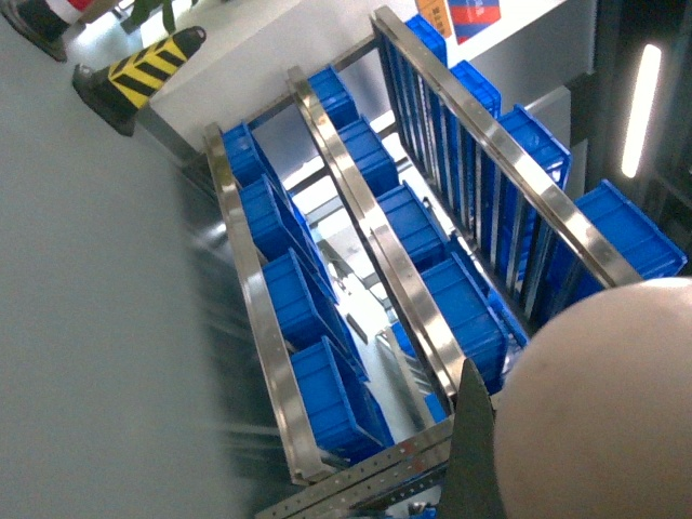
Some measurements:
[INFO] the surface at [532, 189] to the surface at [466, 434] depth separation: 1.4 m
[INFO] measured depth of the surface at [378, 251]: 1.6 m
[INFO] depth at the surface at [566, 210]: 1.4 m
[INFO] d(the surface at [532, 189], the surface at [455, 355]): 0.6 m
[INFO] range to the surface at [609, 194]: 1.5 m
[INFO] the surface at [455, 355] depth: 1.3 m
